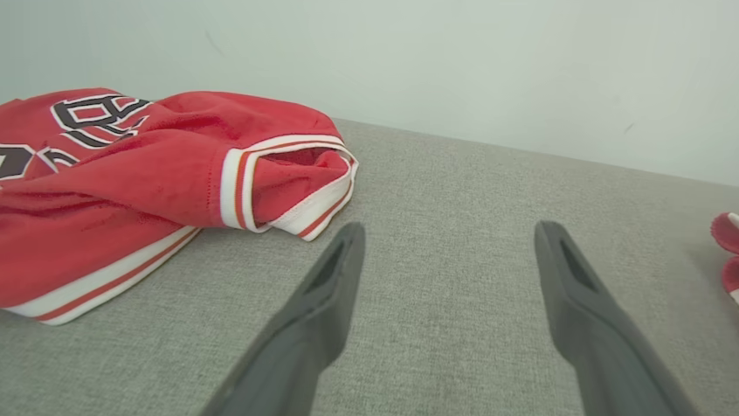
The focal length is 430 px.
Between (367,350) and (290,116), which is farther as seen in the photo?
(290,116)

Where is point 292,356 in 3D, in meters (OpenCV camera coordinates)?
(-0.013, 0.026, 0.075)

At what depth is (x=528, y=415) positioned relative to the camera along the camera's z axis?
0.586ft

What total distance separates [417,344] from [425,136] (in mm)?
281

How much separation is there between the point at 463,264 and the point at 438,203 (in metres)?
0.069

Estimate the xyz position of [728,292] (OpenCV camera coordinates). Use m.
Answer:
(0.240, 0.056, 0.242)

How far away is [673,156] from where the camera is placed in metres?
0.560

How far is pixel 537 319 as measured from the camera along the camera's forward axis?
8.66 inches

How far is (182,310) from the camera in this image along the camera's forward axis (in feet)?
0.748

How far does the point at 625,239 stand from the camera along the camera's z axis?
0.287 meters

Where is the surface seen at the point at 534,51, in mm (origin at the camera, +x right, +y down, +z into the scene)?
(218, -210, 539)

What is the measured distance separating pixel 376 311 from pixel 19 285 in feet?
0.533

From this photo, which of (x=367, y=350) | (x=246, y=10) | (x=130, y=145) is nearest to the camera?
(x=367, y=350)

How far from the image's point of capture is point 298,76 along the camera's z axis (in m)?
0.620

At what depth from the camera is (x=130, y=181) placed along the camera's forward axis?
9.00 inches

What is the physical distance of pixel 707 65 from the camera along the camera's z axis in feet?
1.629

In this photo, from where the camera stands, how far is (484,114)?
592 mm

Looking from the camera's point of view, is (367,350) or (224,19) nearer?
(367,350)

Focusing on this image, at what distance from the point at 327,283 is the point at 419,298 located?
15.0 cm

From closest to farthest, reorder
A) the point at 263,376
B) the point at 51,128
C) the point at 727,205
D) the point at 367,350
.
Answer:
the point at 263,376 < the point at 367,350 < the point at 51,128 < the point at 727,205

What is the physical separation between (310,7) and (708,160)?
607mm

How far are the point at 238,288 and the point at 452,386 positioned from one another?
0.407ft
